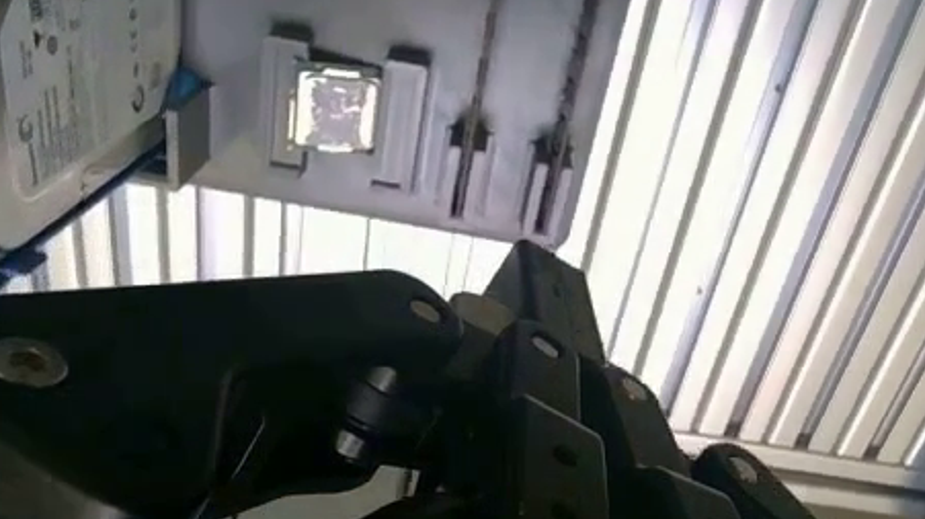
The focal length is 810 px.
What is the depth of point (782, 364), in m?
0.408
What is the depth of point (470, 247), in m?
0.377
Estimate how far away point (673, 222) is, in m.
0.370
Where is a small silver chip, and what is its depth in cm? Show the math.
Position in the image: (335, 113)
Endpoints: (331, 153), (340, 65)
Size in pixels = √((340 - 331)² + (153 - 65)²) = 88 px
Actual size ≈ 3.6 cm
Distance from the camera = focal length · actual size / size in pixels = 810 · 3.6 / 88 = 33.1 cm
